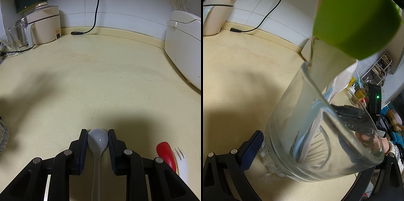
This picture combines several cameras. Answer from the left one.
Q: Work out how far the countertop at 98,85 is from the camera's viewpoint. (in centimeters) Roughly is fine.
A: It's 20 centimeters away.
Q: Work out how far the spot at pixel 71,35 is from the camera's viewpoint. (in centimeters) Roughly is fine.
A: It's 46 centimeters away.
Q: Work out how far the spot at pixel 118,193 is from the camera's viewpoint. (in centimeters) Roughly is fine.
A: It's 8 centimeters away.
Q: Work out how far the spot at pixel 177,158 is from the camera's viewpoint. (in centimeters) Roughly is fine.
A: It's 10 centimeters away.
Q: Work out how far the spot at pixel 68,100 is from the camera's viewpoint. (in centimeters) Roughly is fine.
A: It's 17 centimeters away.
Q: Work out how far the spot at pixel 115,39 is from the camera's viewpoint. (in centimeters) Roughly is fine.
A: It's 42 centimeters away.
